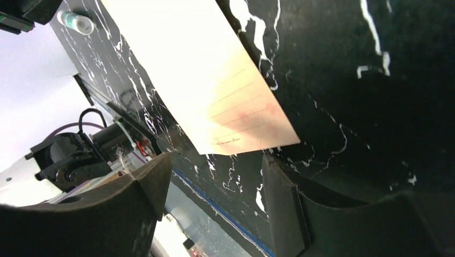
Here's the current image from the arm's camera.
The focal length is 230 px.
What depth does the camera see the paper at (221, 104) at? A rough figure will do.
0.16 m
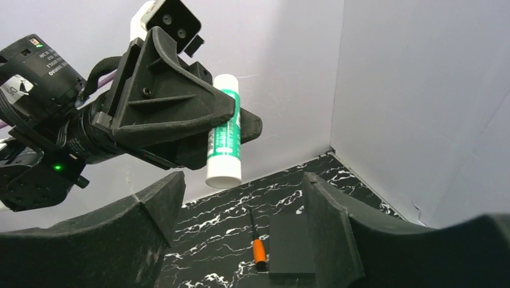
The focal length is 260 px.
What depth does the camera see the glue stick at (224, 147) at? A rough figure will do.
0.15 m
